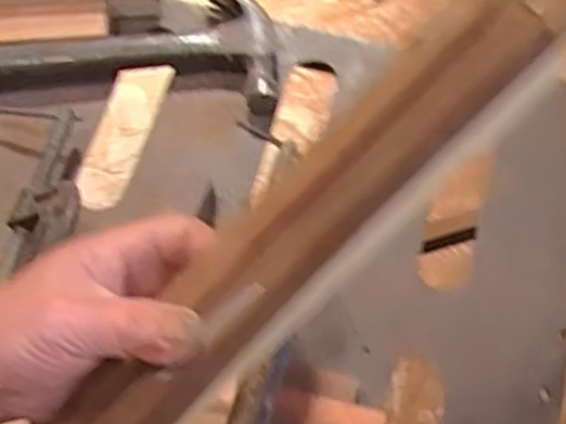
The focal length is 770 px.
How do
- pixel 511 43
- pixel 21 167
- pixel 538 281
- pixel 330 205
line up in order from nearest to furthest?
pixel 511 43, pixel 330 205, pixel 538 281, pixel 21 167

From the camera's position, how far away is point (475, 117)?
0.973 ft

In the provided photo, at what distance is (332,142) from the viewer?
31.6cm

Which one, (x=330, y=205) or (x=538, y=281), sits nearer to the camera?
(x=330, y=205)

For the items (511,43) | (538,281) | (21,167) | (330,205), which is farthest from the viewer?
(21,167)

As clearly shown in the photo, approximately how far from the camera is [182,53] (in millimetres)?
693

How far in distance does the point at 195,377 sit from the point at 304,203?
3.64 inches

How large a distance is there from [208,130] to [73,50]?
135 millimetres

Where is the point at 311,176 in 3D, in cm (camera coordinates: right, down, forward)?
(1.2, -1.5, 32.0)

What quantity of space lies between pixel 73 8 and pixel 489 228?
0.407m

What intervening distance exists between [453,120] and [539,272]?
336 mm

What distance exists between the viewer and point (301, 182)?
0.323m

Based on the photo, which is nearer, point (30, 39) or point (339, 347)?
point (339, 347)

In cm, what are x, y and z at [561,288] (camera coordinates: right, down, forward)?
(21.6, 5.9, 58.8)

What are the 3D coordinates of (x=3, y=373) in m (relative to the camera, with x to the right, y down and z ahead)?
(-0.119, 0.069, 0.332)

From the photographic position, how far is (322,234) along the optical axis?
31.4cm

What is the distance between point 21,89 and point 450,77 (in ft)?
1.652

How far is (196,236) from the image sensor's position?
0.364 metres

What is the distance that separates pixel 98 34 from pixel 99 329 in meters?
0.442

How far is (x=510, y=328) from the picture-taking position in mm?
598

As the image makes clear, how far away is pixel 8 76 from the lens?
69.5 cm

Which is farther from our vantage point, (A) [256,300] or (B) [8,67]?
(B) [8,67]

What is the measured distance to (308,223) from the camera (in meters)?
0.315
